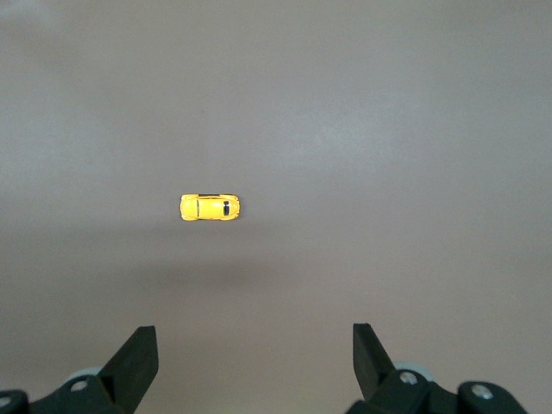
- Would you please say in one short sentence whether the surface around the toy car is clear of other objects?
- Yes, the surface around the toy car is clear.
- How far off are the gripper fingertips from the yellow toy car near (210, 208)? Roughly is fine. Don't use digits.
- Forty-three centimetres.
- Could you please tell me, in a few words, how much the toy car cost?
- Can't tell from the photo.
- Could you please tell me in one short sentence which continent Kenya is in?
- Kenya is in Africa.
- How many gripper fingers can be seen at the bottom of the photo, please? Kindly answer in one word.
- Two
